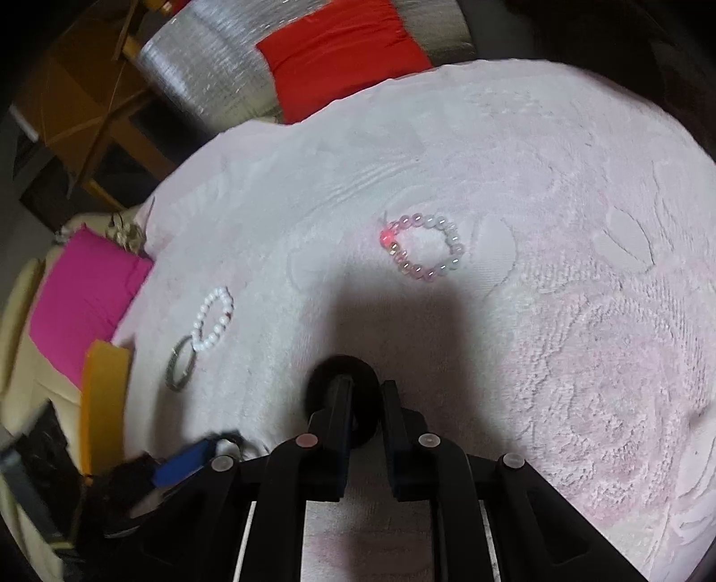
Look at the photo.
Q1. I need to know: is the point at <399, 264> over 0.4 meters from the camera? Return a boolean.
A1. false

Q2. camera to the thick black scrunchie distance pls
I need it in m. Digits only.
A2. 0.148

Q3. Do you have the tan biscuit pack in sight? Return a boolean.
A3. false

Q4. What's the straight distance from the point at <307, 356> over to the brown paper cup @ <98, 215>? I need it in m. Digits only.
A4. not visible

